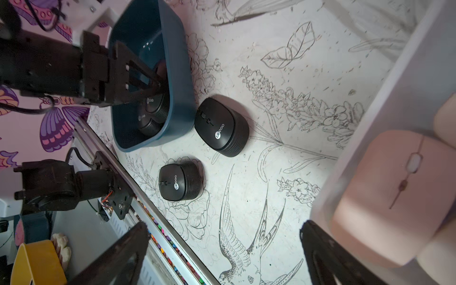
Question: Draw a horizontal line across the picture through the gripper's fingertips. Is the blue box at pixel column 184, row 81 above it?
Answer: Yes

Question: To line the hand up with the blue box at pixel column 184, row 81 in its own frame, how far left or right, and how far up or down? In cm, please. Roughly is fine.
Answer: 6 cm left, then 5 cm up

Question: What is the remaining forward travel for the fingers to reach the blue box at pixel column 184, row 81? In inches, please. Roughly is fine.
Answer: ~8 in

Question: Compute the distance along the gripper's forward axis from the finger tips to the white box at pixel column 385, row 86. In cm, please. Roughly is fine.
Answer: ~5 cm

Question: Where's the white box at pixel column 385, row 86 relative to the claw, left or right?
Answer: Right

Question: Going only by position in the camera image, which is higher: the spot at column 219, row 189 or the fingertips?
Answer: The spot at column 219, row 189

